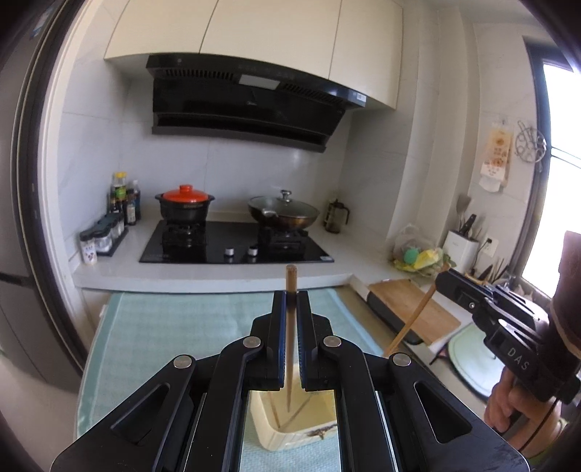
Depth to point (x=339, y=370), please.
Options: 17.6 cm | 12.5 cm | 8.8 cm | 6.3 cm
6.3 cm
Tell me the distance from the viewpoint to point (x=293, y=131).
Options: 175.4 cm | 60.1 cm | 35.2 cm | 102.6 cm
102.6 cm
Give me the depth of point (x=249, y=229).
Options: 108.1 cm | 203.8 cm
108.1 cm
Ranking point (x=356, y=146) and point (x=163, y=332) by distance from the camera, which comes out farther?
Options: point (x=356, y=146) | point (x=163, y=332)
point (x=356, y=146)
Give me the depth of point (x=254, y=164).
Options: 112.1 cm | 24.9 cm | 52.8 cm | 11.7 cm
112.1 cm
